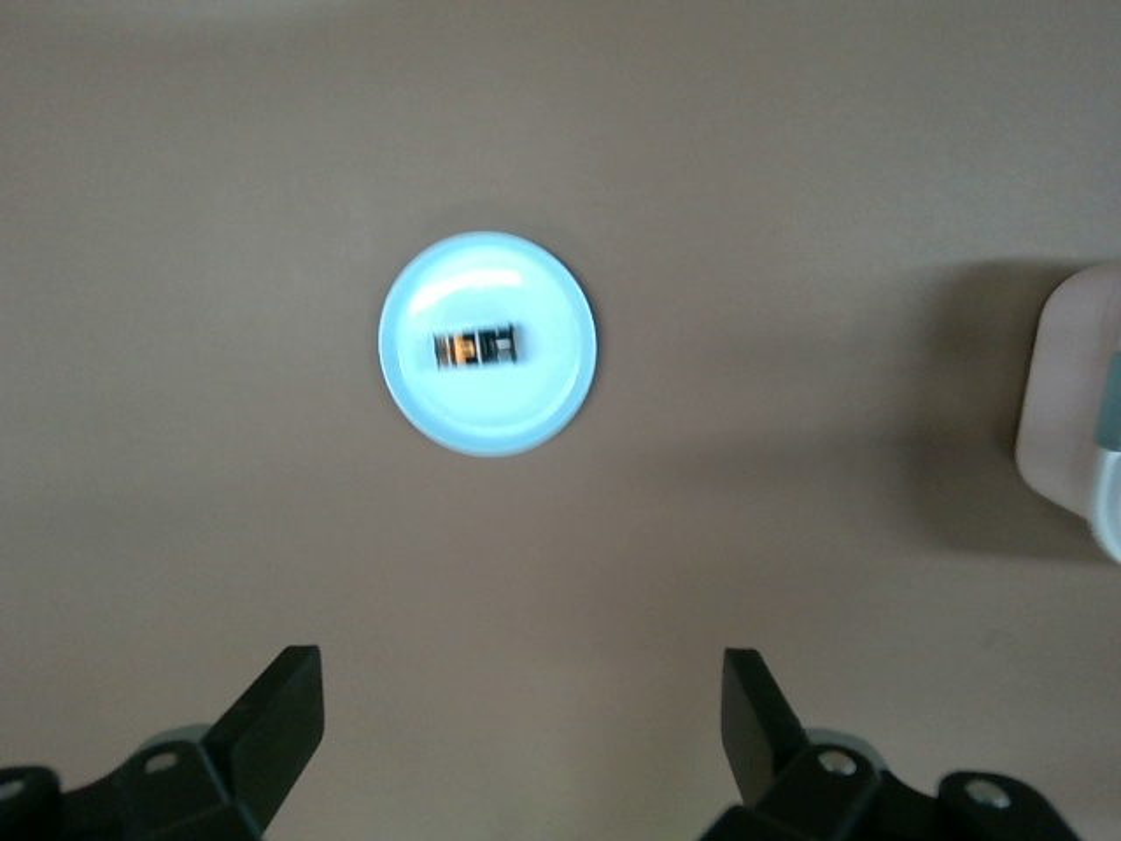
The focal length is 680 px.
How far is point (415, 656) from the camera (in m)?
0.650
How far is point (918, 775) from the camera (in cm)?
64.8
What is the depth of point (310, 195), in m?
0.577
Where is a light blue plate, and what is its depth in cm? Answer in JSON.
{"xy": [473, 281], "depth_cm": 57.6}
